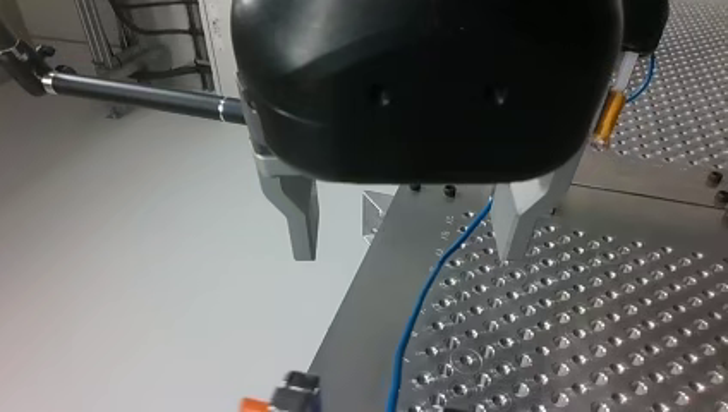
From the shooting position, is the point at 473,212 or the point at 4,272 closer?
the point at 473,212

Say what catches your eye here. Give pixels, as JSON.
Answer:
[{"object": "cable", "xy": [416, 311]}]

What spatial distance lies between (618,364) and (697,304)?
8.5cm

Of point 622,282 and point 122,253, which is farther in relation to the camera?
point 122,253

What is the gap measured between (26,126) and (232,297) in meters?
1.332

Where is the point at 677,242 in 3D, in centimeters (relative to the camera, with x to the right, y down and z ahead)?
(22.2, 1.5, 37.9)

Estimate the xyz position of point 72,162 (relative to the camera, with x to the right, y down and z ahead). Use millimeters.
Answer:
(-1027, -208, 1813)

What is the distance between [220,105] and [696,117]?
1.732ft

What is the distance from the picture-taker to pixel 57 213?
62.12 inches

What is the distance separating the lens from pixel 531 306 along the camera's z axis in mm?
328

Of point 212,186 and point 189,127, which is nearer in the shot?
point 212,186

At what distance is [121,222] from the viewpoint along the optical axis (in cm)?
155.0

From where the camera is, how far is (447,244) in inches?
14.87

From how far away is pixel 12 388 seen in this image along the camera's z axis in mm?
1082

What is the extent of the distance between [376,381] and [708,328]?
0.203 meters

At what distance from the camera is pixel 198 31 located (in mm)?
2103

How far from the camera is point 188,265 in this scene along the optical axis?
55.18 inches

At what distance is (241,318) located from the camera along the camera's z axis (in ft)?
4.126
